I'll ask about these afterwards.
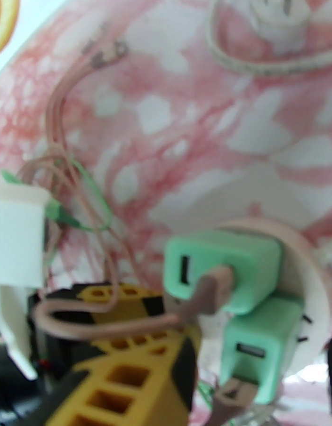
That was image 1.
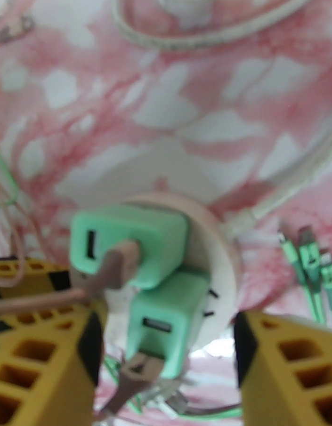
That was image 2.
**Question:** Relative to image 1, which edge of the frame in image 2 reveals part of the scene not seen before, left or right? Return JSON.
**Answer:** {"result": "right"}

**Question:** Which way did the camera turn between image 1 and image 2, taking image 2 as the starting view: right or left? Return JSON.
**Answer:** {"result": "left"}

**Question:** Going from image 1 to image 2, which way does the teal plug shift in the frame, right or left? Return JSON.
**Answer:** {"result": "left"}

